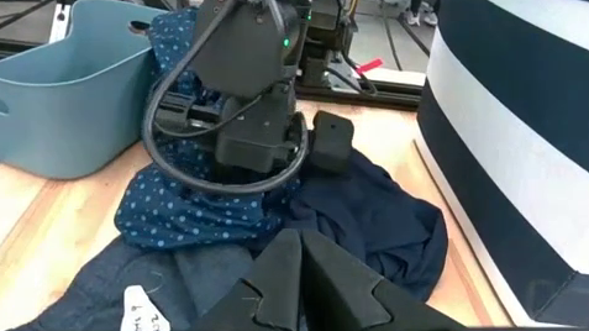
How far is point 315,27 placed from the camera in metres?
0.579

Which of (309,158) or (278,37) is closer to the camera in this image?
(278,37)

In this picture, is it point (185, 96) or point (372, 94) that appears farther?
point (372, 94)

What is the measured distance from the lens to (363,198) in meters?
0.366

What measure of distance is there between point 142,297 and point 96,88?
0.197 meters

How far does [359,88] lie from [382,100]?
4.0cm

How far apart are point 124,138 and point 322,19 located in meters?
0.305

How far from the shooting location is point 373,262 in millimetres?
326

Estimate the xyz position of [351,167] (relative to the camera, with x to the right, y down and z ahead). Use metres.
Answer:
(0.054, 0.002, 0.397)

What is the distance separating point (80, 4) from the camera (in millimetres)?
530

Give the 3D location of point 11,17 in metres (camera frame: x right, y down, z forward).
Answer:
(-2.148, -1.122, 2.958)

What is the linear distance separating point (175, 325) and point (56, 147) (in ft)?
0.714

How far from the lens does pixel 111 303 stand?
28.0 cm

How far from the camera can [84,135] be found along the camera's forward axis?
377mm

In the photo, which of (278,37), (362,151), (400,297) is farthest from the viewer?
(362,151)

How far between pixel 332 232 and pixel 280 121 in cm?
9.6

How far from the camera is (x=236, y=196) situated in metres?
0.311

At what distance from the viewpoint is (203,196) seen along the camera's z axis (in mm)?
317

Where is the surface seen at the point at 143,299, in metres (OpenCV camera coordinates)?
(-0.109, 0.097, 0.281)

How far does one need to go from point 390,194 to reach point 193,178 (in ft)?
0.614

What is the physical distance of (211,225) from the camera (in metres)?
0.317

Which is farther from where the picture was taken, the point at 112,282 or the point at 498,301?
the point at 498,301

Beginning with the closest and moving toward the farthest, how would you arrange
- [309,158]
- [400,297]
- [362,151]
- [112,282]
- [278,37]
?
[400,297]
[278,37]
[112,282]
[309,158]
[362,151]
